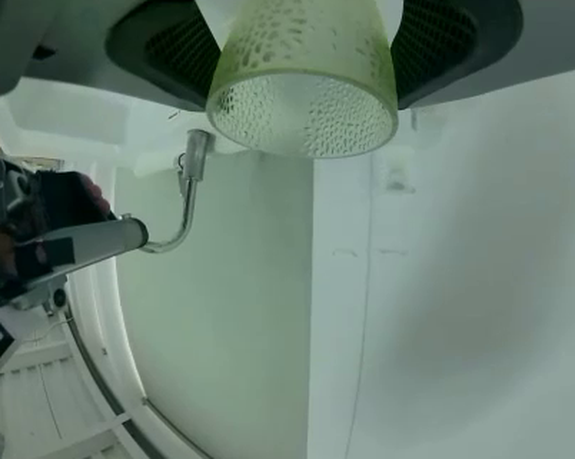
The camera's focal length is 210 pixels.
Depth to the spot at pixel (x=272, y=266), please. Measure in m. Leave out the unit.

0.571

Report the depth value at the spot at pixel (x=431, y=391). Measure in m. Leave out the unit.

0.258

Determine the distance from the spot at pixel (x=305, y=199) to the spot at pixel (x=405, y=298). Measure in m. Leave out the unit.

0.311

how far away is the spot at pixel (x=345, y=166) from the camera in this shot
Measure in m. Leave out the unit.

0.312

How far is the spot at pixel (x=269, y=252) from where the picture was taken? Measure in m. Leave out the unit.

0.573

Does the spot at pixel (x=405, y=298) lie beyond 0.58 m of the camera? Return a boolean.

false

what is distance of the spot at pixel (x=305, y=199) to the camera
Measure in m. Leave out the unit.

0.505

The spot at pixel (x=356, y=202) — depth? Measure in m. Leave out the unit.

0.307

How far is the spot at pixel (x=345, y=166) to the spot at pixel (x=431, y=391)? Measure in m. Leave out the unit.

0.387

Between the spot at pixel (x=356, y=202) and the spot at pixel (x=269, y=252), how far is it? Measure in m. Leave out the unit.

0.321

